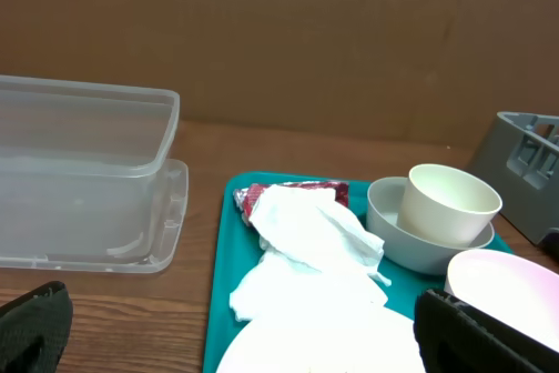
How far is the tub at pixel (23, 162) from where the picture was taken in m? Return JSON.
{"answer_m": 0.254}

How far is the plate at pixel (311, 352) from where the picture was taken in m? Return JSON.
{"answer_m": 0.257}

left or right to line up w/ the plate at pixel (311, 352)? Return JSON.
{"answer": "right"}

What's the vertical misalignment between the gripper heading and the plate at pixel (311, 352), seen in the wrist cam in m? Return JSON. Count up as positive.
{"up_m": -0.156}

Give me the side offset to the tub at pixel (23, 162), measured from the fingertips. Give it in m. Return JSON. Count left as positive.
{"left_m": 0.157}

